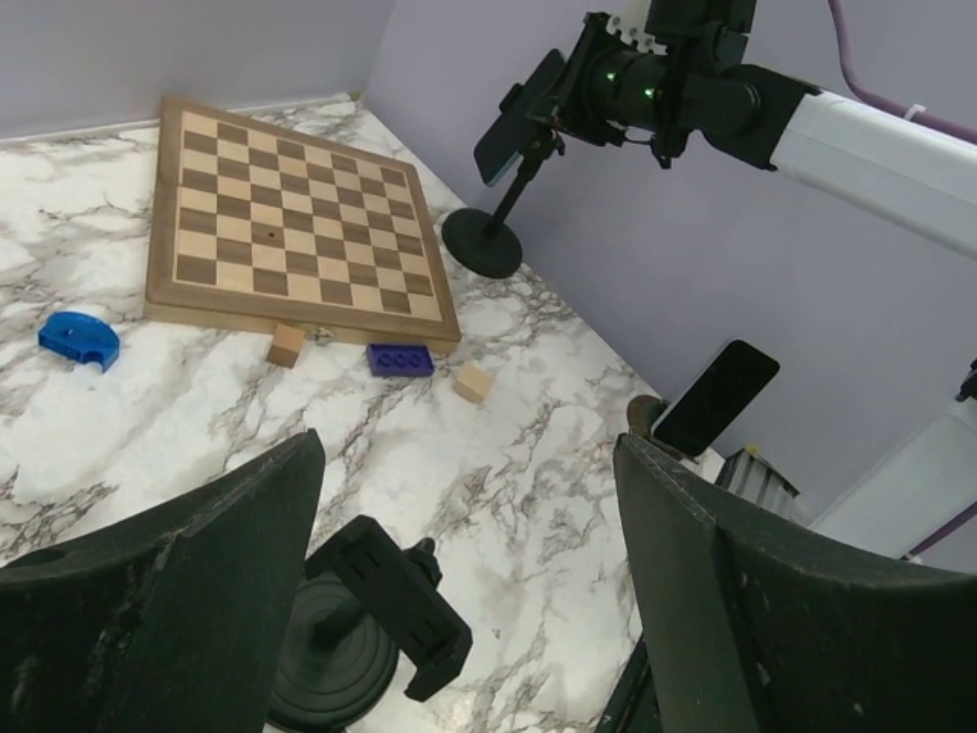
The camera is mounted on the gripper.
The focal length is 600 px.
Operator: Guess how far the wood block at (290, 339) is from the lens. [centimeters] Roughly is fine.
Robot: 52 cm from the camera.
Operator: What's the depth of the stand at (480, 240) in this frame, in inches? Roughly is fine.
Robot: 30 in.
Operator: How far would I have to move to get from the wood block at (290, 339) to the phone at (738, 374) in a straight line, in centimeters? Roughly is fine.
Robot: It's about 45 cm.
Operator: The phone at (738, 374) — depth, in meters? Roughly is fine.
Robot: Estimated at 0.63 m.
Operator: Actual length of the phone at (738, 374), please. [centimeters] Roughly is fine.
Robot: Approximately 15 cm.
